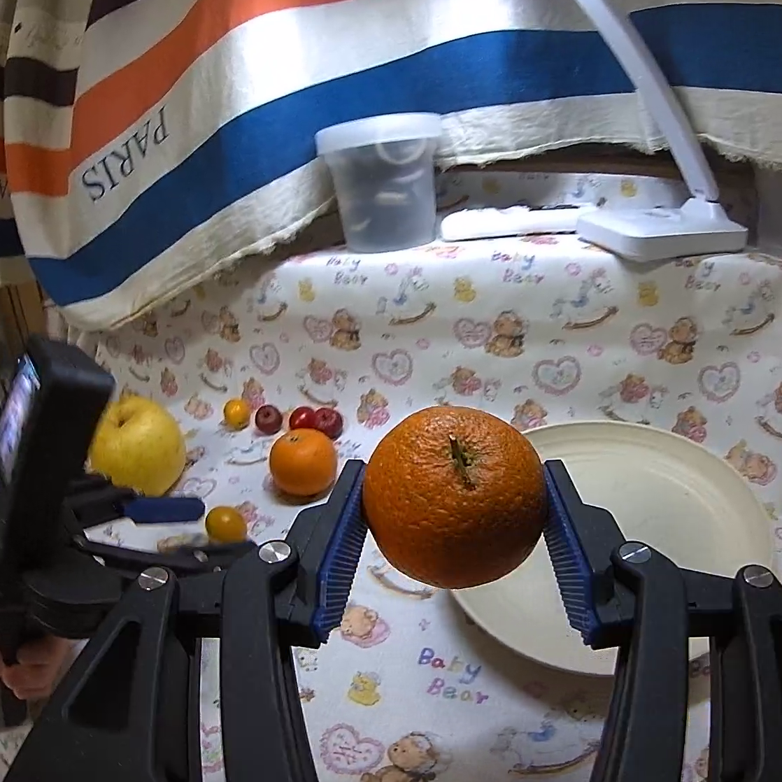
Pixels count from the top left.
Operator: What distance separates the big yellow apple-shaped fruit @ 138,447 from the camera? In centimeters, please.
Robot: 24.7 cm
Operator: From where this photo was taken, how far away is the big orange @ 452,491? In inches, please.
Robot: 3.6 in
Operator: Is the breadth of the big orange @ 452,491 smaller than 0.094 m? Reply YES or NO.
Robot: YES
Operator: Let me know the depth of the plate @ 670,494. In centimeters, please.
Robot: 25.2 cm
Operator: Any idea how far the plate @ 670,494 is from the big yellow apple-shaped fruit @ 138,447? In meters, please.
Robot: 0.377 m
